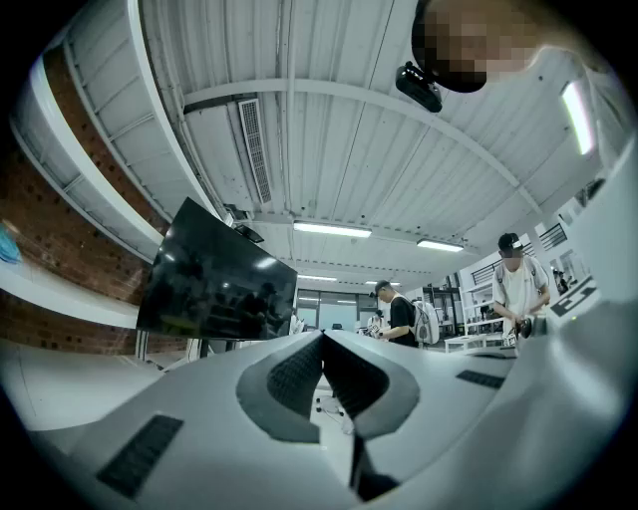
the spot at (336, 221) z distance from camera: 2.652 m
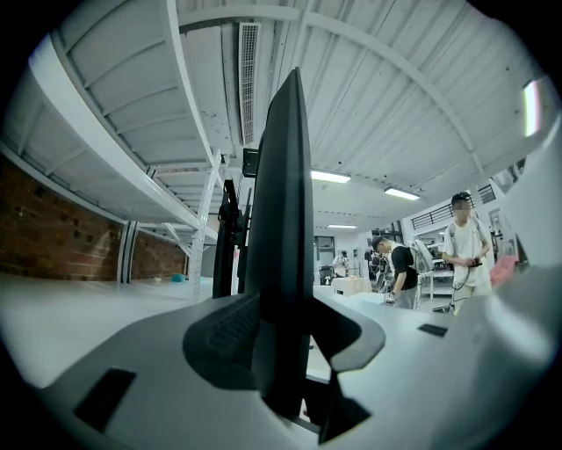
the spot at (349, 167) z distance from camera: 2.176 m
